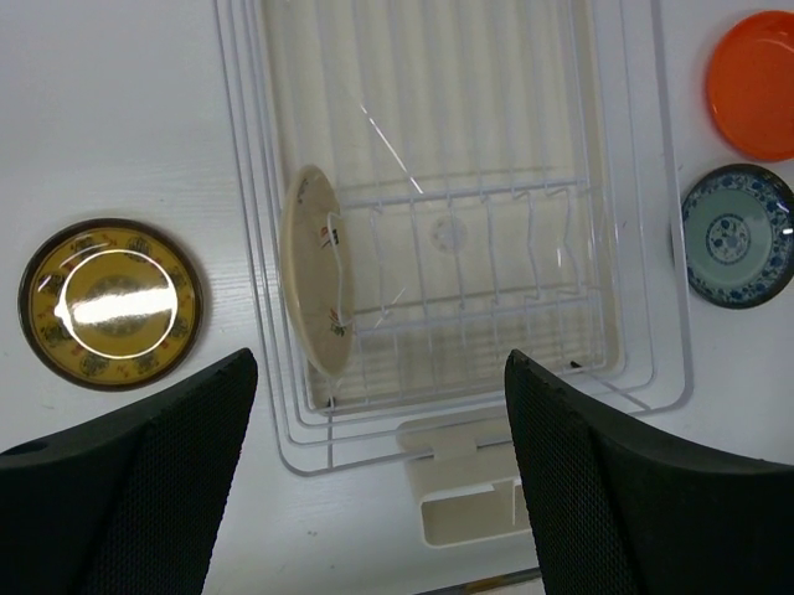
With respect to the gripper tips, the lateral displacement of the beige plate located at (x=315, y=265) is 5.2 cm to the left.
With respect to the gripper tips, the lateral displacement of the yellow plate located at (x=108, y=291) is 25.0 cm to the left.
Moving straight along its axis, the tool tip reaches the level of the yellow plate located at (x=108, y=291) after 19.4 cm.
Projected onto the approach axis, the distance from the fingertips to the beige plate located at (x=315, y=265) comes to 15.5 cm.
